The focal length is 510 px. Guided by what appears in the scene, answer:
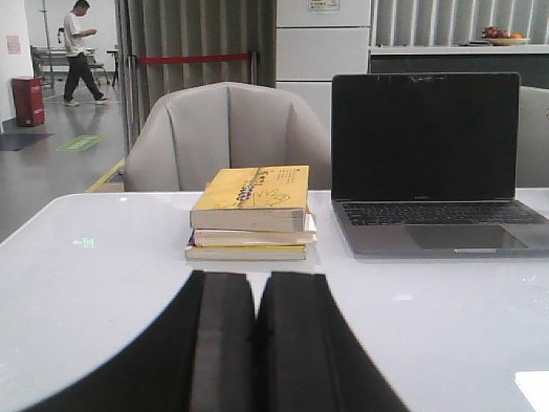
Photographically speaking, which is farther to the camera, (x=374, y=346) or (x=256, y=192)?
(x=256, y=192)

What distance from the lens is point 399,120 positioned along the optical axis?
833 mm

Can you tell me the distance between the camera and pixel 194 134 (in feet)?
3.883

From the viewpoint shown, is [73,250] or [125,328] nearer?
[125,328]

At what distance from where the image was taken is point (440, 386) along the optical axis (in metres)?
0.424

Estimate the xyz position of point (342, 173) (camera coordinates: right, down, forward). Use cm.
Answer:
(11.0, -5.3, 84.3)

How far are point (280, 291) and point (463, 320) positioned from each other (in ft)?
1.516

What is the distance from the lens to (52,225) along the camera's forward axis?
2.516 feet

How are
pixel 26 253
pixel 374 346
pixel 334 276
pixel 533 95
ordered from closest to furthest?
1. pixel 374 346
2. pixel 334 276
3. pixel 26 253
4. pixel 533 95

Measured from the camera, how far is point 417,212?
2.608 feet

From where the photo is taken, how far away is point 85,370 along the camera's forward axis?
1.437ft

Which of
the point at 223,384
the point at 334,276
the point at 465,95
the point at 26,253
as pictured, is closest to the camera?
the point at 223,384

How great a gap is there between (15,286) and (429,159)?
24.79 inches

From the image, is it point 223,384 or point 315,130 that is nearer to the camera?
point 223,384

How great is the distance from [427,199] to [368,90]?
8.04 inches

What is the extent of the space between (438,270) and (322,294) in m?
0.551

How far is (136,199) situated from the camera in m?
0.887

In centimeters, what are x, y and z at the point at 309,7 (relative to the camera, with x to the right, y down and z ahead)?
(22.4, -126.9, 328.1)

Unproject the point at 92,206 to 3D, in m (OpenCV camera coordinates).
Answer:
(-0.303, 0.000, 0.850)

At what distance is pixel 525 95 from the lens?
115.0 centimetres

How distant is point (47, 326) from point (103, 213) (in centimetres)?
33.5

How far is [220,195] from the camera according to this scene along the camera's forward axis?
69.7cm

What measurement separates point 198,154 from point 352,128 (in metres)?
0.469
